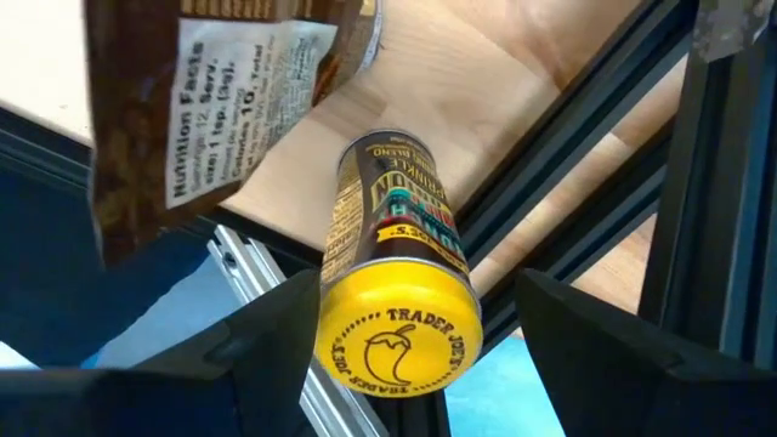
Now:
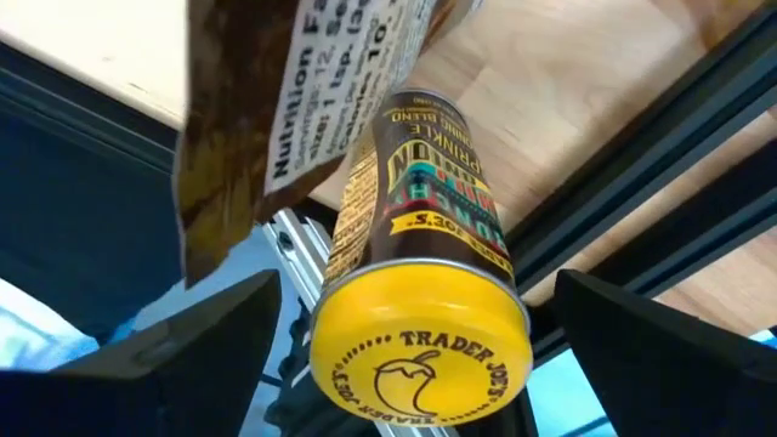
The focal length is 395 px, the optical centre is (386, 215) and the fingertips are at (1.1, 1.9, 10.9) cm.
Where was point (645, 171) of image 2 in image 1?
[524, 188]
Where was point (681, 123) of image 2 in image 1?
[544, 148]
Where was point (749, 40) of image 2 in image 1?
[585, 84]
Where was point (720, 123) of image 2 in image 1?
[574, 146]
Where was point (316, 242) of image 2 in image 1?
[257, 259]
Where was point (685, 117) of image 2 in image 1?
[546, 143]
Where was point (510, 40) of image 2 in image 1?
[406, 85]
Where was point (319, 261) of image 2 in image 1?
[260, 276]
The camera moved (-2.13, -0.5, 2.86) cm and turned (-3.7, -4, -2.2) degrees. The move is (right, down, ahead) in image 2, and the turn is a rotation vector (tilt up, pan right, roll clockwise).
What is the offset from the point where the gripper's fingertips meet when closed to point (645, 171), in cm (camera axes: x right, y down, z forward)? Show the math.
Same point in image 1: (524, 188)
Lens distortion: small
Corrected for the turn = (524, 188) rotated by (3.7, 4, 2.2) degrees = (558, 167)
Disparity in x = 558 - 645 = -87 px
Pixels from centre = 558 - 386 = 172 px
Depth = (focal length * move right - pixels from centre * move ahead) / disparity = (395 * (-2.13) - 172 * 2.86) / (-87) = (-841.35 - 491.92) / (-87) = -1333.27 / (-87) = 15.3 cm
Right of the camera ≈ 10.2 cm
Down from the camera ≈ -1.7 cm
From the fingertips = (right, down, depth) - fingertips = (10.2, -1.7, 15.3) - (1.1, 1.9, 10.9) = (9.1, -3.6, 4.4) cm
Is that point where the fingertips would close? no
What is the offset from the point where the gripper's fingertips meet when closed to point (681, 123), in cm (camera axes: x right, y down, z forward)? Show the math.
Same point in image 1: (544, 148)
Lens distortion: small
Corrected for the turn = (544, 148) rotated by (3.7, 4, 2.2) degrees = (582, 126)
Disparity in x = 582 - 681 = -99 px
Pixels from centre = 582 - 386 = 196 px
Depth = (focal length * move right - pixels from centre * move ahead) / disparity = (395 * (-2.13) - 196 * 2.86) / (-99) = (-841.35 - 560.56) / (-99) = -1401.91 / (-99) = 14.2 cm
Right of the camera ≈ 10.8 cm
Down from the camera ≈ -3.3 cm
From the fingertips = (right, down, depth) - fingertips = (10.8, -3.3, 14.2) - (1.1, 1.9, 10.9) = (9.7, -5.2, 3.3) cm
Is that point where the fingertips would close? no
